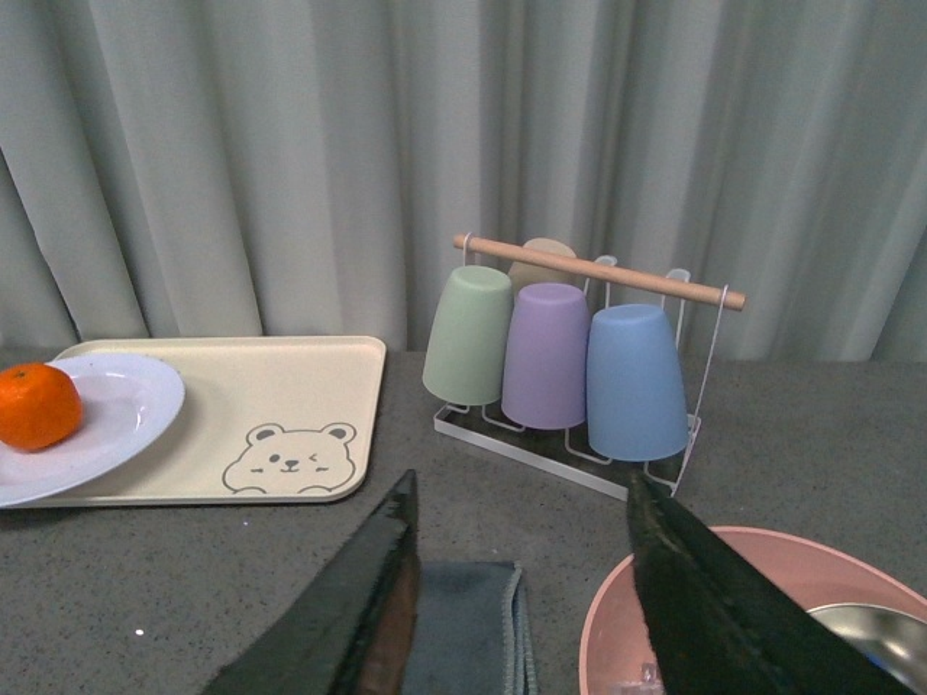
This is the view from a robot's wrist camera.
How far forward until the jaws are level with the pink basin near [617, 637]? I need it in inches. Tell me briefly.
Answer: Looks like 4.6in.
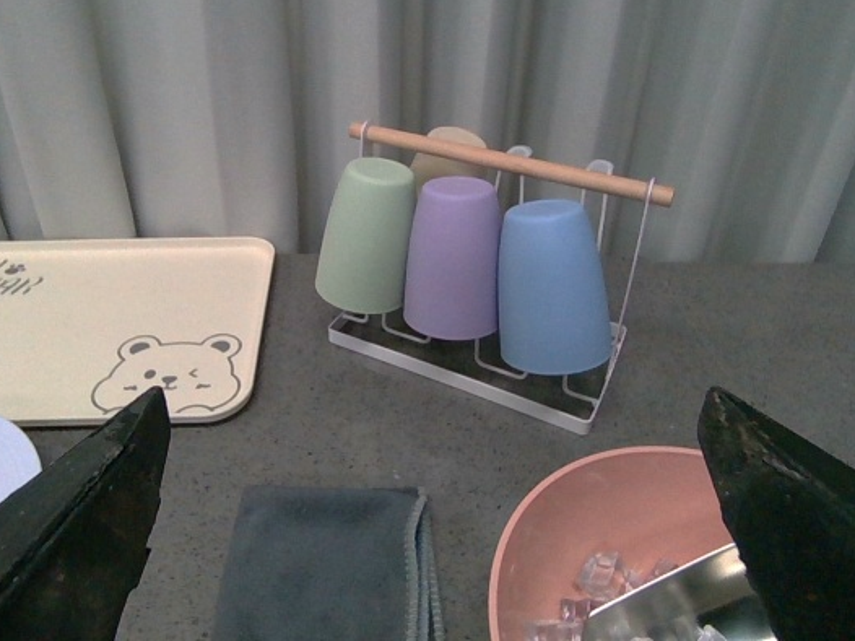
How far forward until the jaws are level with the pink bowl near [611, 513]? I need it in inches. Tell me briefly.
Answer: Looks like 6.0in.
